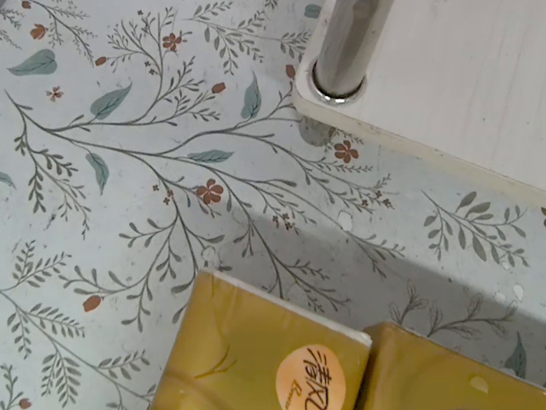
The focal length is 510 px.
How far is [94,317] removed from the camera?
29.8cm

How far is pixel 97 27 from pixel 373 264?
0.237 m

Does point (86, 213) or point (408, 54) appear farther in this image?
point (86, 213)

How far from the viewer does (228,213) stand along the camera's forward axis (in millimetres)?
318

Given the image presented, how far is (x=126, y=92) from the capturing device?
33.3cm

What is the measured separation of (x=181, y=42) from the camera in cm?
34.4

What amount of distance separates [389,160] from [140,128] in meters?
0.161

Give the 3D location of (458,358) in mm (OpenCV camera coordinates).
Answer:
(77, 60, 238)

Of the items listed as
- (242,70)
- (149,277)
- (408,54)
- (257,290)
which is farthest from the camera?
(242,70)

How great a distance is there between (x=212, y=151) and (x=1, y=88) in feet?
0.491

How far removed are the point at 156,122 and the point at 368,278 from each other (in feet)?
0.525

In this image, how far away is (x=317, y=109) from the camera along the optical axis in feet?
0.889

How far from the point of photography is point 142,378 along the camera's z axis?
292mm

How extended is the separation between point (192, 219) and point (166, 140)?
52 millimetres

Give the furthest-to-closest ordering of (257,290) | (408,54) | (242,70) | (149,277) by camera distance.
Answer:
(242,70), (149,277), (408,54), (257,290)

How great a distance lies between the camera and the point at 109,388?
290 mm

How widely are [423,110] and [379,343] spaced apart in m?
0.111

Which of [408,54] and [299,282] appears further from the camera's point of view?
[299,282]

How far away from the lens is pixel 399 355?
23.6 centimetres

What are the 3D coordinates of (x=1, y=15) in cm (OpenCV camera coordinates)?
(-19.5, -12.7, 33.9)

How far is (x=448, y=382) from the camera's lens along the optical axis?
0.234 meters

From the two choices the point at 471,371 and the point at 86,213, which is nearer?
the point at 471,371

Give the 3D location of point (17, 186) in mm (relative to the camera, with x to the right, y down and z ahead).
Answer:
(-163, -11, 312)
